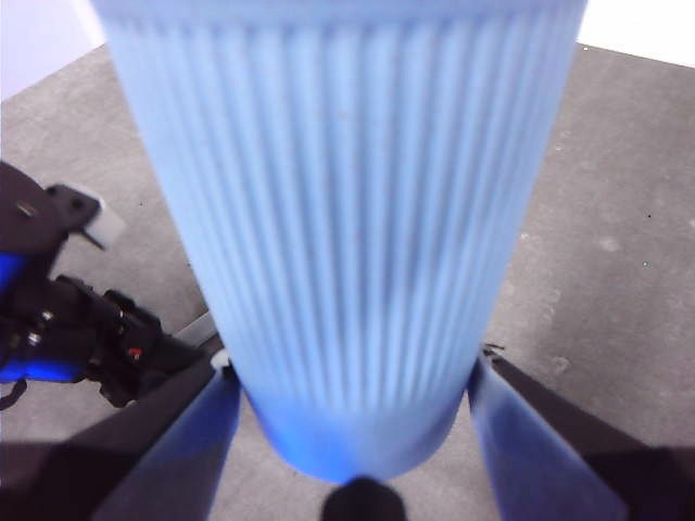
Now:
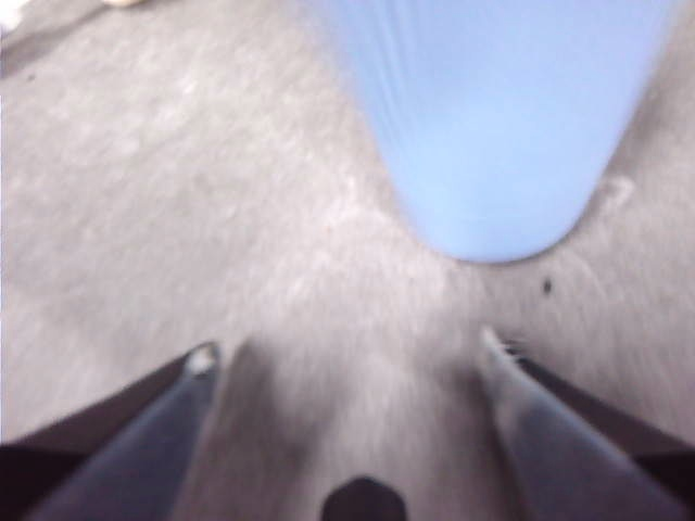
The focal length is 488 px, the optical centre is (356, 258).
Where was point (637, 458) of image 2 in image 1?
on the gripper
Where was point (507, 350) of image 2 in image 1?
on the gripper
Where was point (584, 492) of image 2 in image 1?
on the gripper
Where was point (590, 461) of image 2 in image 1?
on the gripper
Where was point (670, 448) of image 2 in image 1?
on the gripper
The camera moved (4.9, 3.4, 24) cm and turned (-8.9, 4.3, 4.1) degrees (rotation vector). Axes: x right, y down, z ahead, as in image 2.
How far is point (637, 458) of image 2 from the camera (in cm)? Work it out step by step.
In image 1: it moves with the camera, so can't triangulate
Depth by eye ≈ 7.7 cm
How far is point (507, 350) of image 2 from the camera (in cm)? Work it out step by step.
In image 1: it moves with the camera, so can't triangulate
Depth by eye ≈ 12.8 cm
